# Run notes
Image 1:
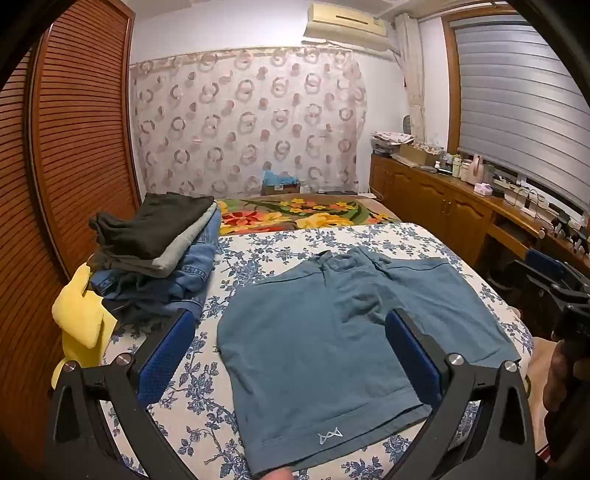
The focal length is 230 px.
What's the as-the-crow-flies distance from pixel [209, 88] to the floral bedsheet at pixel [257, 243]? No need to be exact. 6 feet.
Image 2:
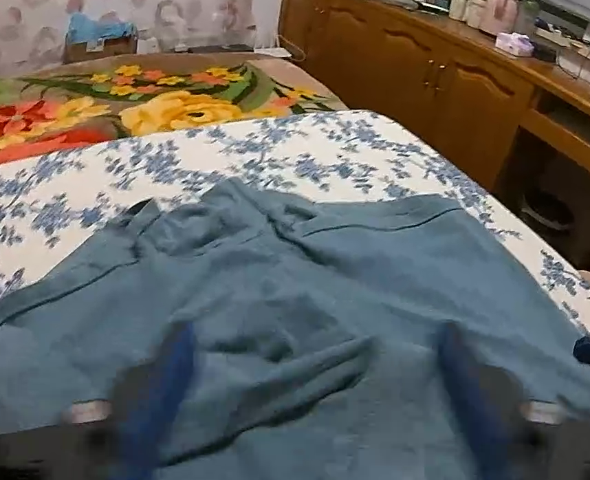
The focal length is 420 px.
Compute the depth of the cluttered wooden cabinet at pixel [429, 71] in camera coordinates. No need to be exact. 5 feet.
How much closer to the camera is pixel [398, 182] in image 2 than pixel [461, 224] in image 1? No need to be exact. 3 feet.
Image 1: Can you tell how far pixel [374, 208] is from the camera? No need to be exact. 5 feet.
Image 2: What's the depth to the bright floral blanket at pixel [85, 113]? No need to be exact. 3 feet.
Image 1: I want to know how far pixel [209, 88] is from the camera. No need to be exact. 5 feet.
